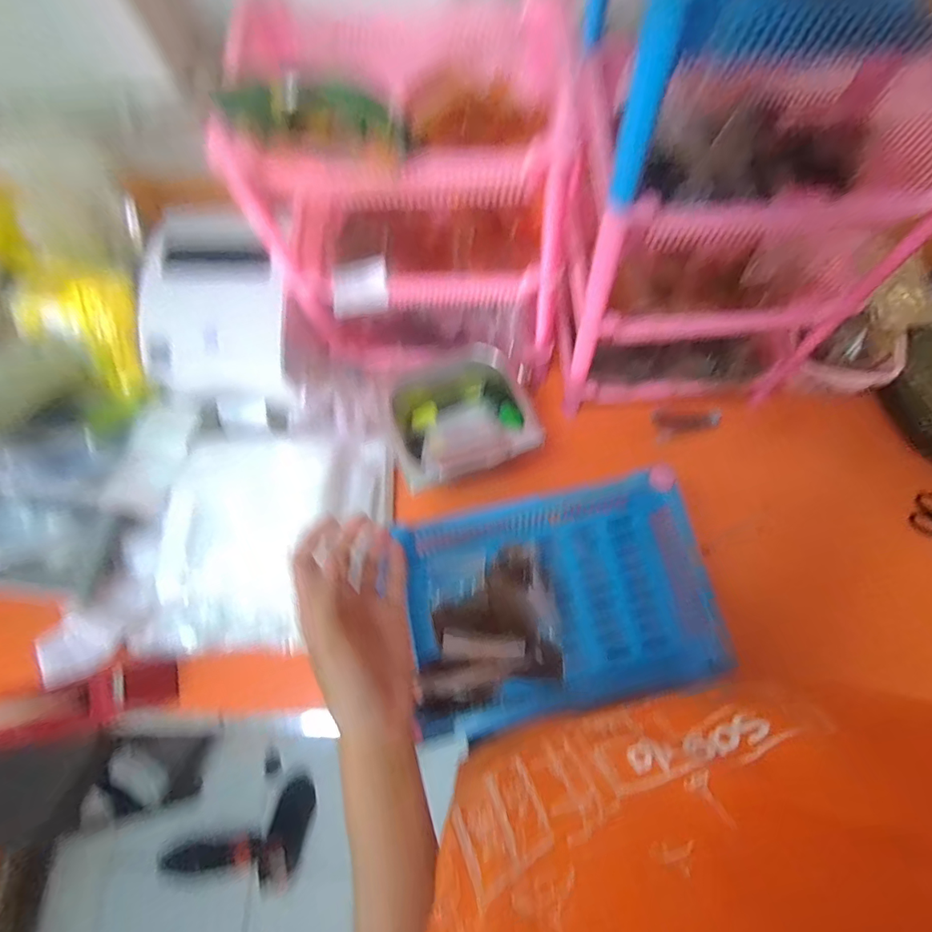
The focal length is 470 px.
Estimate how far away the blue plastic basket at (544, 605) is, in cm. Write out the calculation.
Edges: (411, 639), (706, 570)
True size ≈ 30.1 cm
Size in the image = √((706 - 411)² + (639 - 570)²) = 303 px
Depth = focal length · true size / size in the image = 470 · 30.1 / 303 = 46.7 cm
